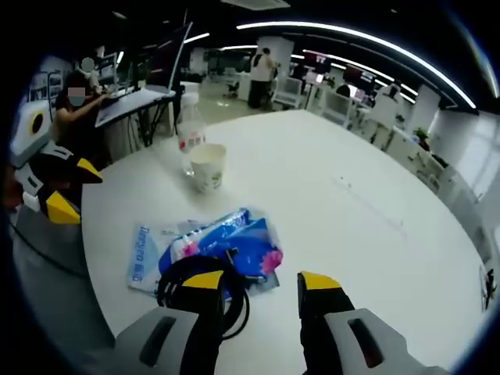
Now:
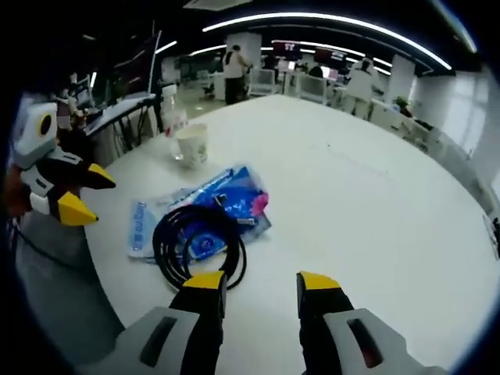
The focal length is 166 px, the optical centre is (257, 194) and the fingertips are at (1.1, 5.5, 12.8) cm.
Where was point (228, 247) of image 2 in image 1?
[232, 299]
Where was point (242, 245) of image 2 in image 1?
[246, 298]
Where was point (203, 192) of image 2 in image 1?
[213, 233]
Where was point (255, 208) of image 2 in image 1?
[267, 264]
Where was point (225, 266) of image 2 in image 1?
[227, 315]
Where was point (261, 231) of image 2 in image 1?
[268, 288]
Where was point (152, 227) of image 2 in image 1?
[154, 261]
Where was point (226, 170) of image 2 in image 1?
[241, 209]
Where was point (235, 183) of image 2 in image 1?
[249, 233]
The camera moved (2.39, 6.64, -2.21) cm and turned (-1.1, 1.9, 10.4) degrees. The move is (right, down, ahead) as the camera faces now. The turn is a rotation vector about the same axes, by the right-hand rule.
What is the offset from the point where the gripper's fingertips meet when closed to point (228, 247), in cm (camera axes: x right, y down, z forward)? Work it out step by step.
Same point in image 1: (232, 299)
Lens distortion: too large to triangulate
Depth ≈ 20.2 cm
Right of the camera ≈ -3.7 cm
Down from the camera ≈ 6.7 cm
From the fingertips = (right, down, depth) − fingertips = (-3.7, 6.7, 20.2) − (1.1, 5.5, 12.8) = (-4.8, 1.2, 7.4) cm
Would the fingertips close on that exact spot? no
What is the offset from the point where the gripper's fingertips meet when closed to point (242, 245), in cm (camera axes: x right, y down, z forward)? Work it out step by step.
Same point in image 1: (246, 298)
Lens distortion: too large to triangulate
Depth ≈ 20.4 cm
Right of the camera = (x − centre x) × depth ÷ focal length = (242 − 257) × 20.4 ÷ 166 = -1.8 cm
Down from the camera = (y − centre y) × depth ÷ focal length = (245 − 194) × 20.4 ÷ 166 = 6.3 cm
From the fingertips = (right, down, depth) − fingertips = (-1.8, 6.3, 20.4) − (1.1, 5.5, 12.8) = (-2.9, 0.8, 7.6) cm
Would the fingertips close on that exact spot? no
